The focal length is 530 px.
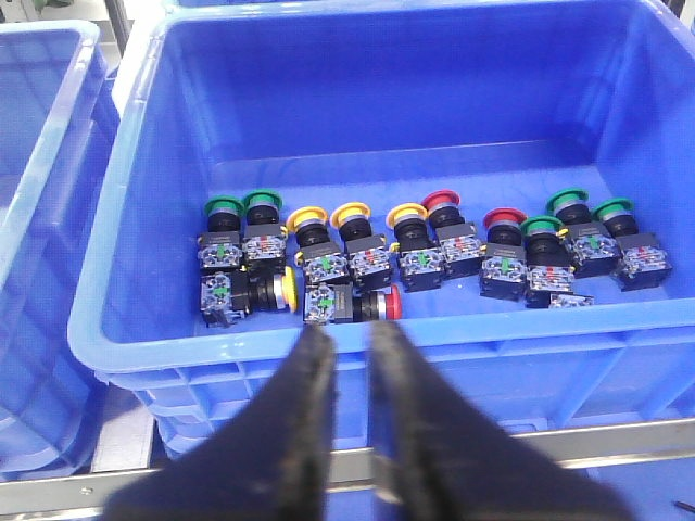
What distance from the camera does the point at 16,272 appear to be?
292mm

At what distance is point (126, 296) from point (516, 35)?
0.38 metres

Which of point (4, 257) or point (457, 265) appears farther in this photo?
point (457, 265)

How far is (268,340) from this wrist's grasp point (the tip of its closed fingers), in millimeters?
141

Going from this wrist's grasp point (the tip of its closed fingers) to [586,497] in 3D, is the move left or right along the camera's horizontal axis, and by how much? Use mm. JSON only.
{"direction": "right", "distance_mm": 24}

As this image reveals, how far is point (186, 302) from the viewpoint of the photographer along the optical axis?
1.340ft

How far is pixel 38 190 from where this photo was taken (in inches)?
12.55

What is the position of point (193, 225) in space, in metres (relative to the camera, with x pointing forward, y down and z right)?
(0.454, -0.011, -0.131)

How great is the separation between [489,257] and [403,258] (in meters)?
0.07

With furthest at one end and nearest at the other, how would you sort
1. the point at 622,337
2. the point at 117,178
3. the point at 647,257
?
the point at 647,257
the point at 117,178
the point at 622,337

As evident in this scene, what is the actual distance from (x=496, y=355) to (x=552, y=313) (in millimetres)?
35

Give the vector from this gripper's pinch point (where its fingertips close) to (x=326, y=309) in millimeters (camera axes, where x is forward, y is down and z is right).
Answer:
(294, 22, -17)

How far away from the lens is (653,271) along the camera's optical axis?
1.423ft

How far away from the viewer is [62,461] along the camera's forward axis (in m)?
0.35

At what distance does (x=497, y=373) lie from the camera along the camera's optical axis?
302 millimetres

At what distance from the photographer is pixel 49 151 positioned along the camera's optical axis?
13.42 inches

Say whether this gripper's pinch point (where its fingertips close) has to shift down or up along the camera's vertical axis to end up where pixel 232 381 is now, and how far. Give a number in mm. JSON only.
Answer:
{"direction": "down", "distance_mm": 41}

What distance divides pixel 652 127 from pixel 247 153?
371 mm

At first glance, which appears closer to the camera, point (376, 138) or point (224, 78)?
point (224, 78)

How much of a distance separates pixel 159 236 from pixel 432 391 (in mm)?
311

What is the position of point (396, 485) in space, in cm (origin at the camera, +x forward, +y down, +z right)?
(8.5, 3.9, 0.8)

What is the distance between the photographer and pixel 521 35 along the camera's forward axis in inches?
18.59

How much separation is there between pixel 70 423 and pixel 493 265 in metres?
0.33

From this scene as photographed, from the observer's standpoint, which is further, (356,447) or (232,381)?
(356,447)

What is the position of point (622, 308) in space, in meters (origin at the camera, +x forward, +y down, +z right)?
(0.263, 0.034, 0.134)

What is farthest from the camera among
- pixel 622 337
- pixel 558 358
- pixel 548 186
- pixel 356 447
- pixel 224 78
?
pixel 548 186

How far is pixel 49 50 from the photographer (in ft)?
1.46
